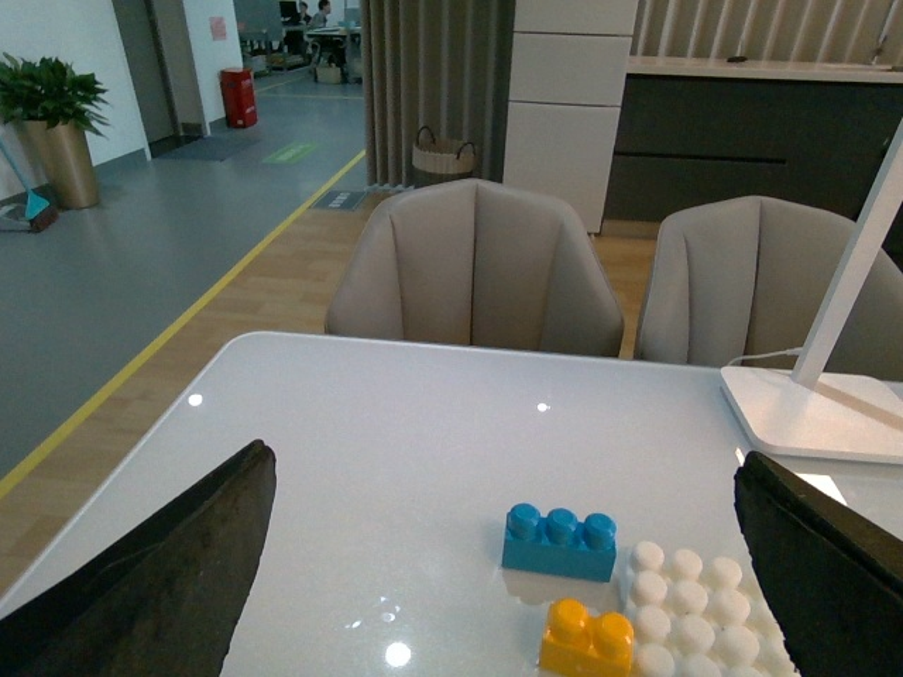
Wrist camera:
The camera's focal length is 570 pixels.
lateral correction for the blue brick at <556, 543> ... right
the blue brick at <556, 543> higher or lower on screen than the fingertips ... lower
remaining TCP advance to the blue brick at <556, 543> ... 250 millimeters
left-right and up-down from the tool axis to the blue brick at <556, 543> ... right by 81 millimeters, then down by 312 millimeters
